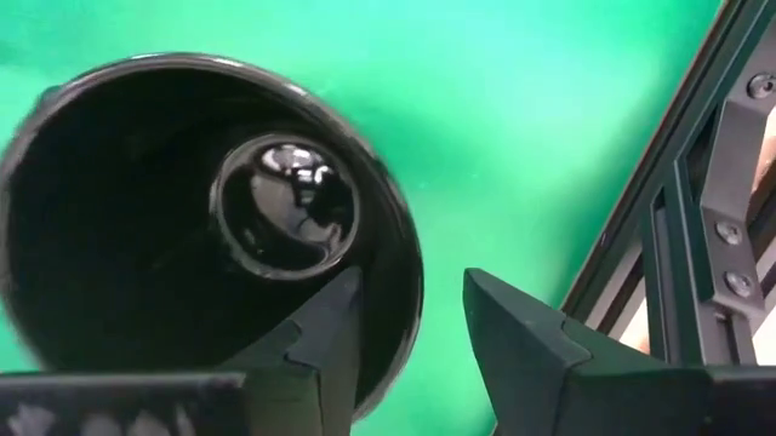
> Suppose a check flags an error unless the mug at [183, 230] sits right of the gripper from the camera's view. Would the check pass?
no
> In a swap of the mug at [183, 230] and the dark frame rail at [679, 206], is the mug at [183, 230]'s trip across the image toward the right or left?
right
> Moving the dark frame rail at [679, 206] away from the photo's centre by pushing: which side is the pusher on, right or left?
left
